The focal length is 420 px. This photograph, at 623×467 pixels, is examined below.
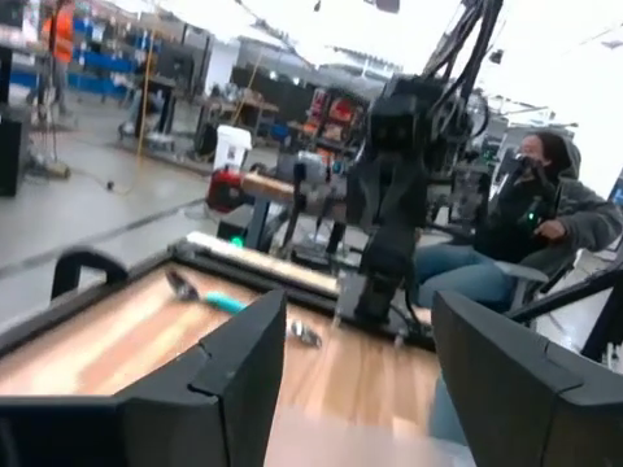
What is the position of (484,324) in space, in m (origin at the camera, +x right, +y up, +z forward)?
(0.034, -0.018, 0.082)

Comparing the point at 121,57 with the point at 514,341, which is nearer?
the point at 514,341

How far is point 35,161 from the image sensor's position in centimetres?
365.7

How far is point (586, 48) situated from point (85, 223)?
5039 mm

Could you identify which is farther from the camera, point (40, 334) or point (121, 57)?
point (121, 57)

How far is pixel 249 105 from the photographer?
16.615 feet

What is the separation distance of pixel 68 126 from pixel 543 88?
5580 mm

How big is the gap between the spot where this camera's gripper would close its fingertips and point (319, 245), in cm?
294.8

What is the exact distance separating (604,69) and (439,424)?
524.6 centimetres

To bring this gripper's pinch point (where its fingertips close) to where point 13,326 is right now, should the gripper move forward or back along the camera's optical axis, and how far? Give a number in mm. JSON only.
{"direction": "forward", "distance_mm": 349}

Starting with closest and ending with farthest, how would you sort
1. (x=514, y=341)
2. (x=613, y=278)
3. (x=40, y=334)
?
(x=514, y=341) → (x=40, y=334) → (x=613, y=278)

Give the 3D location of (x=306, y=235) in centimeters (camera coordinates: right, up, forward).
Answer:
(-3.0, -1.3, 301.2)

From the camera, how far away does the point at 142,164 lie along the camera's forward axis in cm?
499.0

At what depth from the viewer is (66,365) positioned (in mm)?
445

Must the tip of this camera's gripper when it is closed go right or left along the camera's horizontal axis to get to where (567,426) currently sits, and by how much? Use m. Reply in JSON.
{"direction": "right", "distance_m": 0.022}

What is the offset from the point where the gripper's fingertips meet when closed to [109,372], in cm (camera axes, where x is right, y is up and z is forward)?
(-22.9, -12.9, 34.3)

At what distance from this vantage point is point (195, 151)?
209.04 inches

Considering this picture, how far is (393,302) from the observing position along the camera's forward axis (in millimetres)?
725

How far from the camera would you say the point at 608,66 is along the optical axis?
430.8 cm

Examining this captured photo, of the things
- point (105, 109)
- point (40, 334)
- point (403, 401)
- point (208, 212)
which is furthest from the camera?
point (105, 109)

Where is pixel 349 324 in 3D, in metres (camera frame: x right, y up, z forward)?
(0.065, -0.155, 0.709)

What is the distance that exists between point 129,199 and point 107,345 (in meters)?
3.562

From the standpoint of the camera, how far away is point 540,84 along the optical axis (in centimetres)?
452.7

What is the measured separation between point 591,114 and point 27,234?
5301 millimetres

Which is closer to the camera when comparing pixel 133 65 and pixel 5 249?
pixel 5 249

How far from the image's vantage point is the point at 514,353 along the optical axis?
69 millimetres

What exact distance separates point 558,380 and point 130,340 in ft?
1.739
